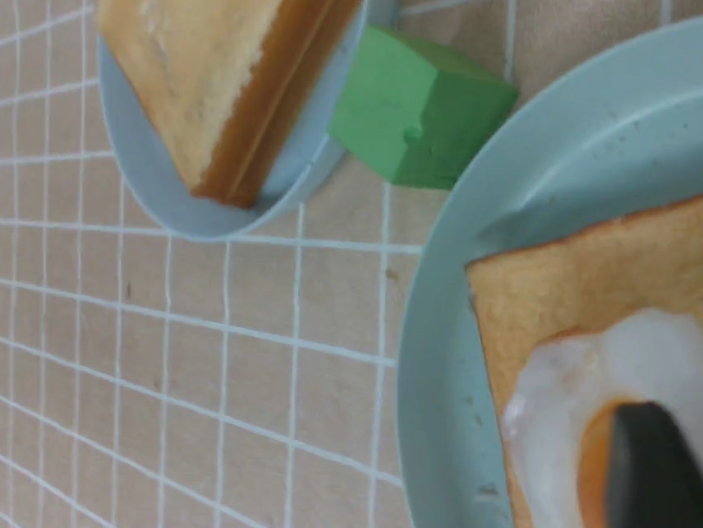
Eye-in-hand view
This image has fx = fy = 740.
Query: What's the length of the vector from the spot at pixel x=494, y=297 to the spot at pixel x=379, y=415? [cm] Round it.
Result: 9
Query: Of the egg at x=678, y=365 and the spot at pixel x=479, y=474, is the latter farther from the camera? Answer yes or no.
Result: yes
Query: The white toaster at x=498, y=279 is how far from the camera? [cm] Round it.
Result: not in the image
